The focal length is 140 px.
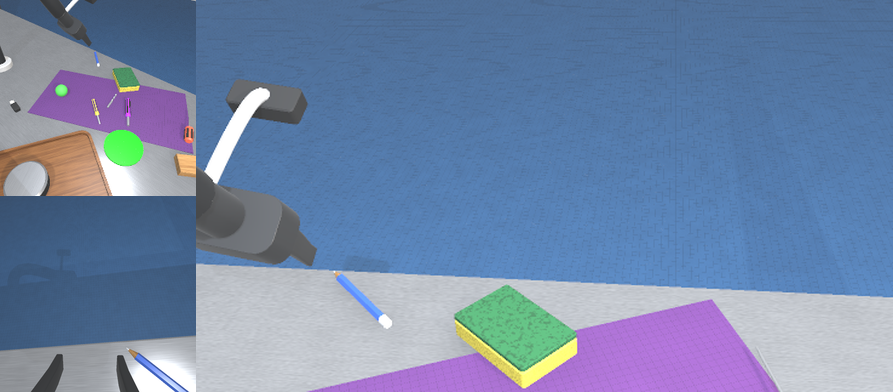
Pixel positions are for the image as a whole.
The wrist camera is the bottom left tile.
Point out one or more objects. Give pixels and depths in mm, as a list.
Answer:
- pencil (157, 372): 174 mm

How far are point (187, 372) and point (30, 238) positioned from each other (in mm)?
1560

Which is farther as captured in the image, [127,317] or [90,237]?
[90,237]

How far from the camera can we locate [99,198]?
60.49 inches

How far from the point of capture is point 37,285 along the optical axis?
110.5cm

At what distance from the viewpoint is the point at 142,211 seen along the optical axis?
134.6cm

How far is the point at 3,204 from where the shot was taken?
1731mm

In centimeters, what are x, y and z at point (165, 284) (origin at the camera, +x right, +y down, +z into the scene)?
(47.1, -6.4, 96.7)

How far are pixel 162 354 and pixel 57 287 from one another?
3.204 feet

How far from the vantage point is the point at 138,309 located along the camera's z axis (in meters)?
0.911

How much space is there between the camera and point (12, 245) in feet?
4.479

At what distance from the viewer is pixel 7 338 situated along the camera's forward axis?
94.1 centimetres

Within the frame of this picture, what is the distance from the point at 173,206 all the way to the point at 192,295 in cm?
95.0

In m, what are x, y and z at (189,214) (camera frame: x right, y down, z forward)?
(0.825, -0.720, 1.250)

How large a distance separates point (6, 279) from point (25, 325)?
0.482 metres

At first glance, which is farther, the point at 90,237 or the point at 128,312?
the point at 90,237

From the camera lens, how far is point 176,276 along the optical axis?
98.4 centimetres
